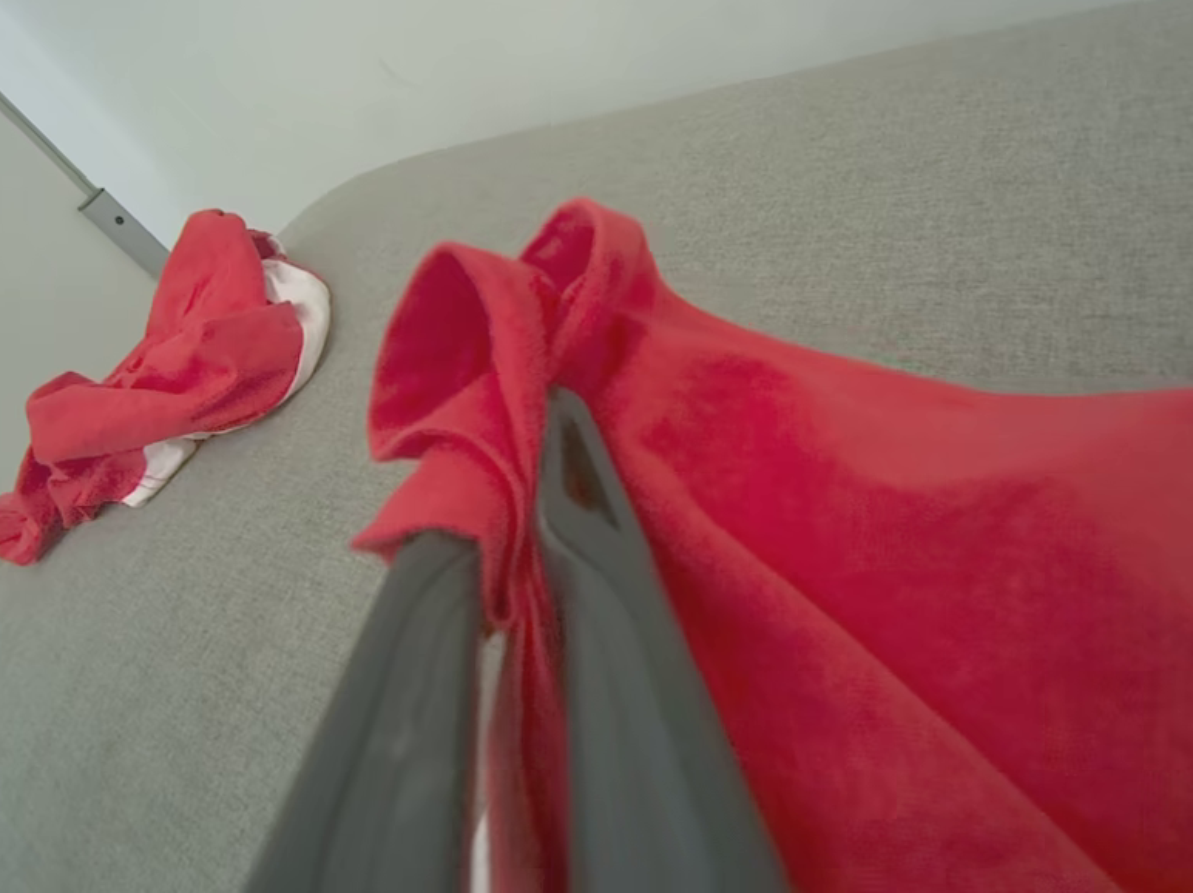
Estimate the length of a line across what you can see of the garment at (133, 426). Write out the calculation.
Real span ≈ 23.0 cm
Opposite edges: (13, 560), (286, 258)
Apparent span = √((286 - 13)² + (560 - 258)²) = 407 px
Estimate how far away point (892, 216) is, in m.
0.24
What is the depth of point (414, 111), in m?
0.72
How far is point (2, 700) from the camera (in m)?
0.36
